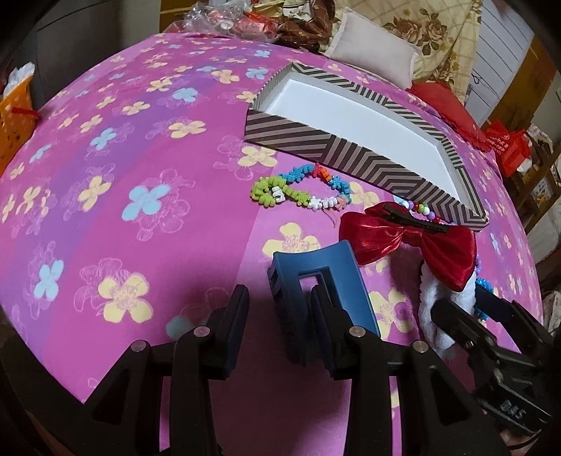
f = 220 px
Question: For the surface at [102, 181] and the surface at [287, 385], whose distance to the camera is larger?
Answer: the surface at [102, 181]

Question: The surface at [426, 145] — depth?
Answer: approx. 12.4 in

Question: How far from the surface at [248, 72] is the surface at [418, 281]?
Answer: approx. 15.1 in

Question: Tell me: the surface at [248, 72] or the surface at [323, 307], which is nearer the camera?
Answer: the surface at [323, 307]

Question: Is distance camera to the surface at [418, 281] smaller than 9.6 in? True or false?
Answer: true

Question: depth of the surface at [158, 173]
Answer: approx. 6.3 in

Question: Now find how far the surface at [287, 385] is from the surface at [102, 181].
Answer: approx. 8.7 in

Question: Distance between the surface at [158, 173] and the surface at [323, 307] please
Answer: approx. 6.6 in

